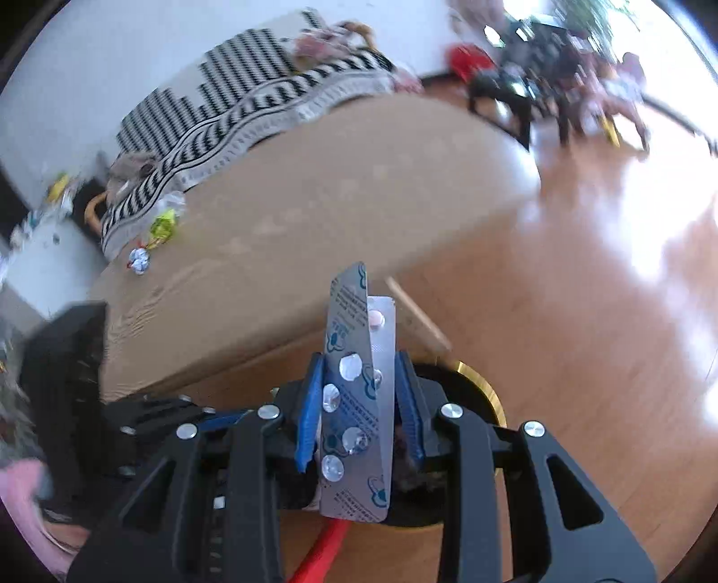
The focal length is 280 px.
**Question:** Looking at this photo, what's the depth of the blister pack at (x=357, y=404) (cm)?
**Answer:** roughly 9.7 cm

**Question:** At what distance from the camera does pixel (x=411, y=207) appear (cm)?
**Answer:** roughly 27.1 cm

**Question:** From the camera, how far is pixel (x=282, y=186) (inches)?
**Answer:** roughly 15.4 in

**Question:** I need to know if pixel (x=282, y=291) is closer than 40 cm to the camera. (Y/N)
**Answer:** Y

